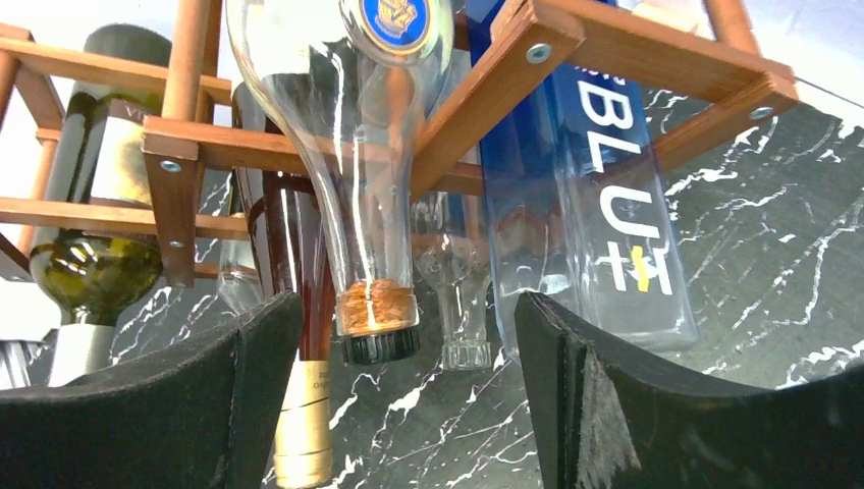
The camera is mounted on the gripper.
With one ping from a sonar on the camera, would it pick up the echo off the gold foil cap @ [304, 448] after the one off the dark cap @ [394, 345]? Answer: Yes
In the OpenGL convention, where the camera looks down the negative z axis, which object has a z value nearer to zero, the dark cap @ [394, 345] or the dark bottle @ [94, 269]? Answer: The dark cap
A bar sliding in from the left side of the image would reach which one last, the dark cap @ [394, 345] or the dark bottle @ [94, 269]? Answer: The dark cap
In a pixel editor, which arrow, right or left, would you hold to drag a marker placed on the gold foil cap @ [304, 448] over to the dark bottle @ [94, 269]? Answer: Left
